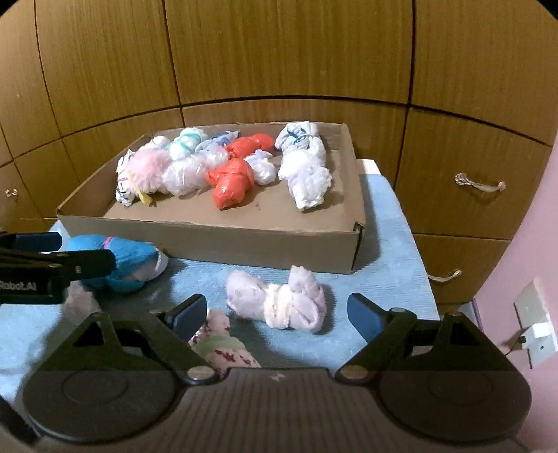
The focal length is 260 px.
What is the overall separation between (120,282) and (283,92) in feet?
0.910

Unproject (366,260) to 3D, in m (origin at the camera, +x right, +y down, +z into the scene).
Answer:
(0.064, 0.014, 0.189)

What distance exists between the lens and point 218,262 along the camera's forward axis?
0.650ft

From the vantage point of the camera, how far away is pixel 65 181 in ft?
1.420

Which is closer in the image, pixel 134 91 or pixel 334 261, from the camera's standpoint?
pixel 334 261

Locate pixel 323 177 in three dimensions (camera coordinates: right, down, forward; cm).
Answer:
(3.5, -5.5, 21.5)

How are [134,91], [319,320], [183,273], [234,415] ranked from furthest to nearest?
[134,91]
[183,273]
[319,320]
[234,415]

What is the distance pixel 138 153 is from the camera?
252 mm

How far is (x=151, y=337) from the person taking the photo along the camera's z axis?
2.74 inches

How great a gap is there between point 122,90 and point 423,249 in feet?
1.934

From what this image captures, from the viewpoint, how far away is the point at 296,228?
219 mm

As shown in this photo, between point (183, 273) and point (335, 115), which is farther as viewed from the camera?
point (335, 115)

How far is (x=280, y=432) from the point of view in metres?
0.039

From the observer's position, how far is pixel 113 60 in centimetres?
25.3

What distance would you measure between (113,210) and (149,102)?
0.176 meters

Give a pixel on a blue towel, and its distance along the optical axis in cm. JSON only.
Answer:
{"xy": [394, 223], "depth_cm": 21.9}

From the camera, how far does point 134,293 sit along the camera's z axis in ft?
0.582

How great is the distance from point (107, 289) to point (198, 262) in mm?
85
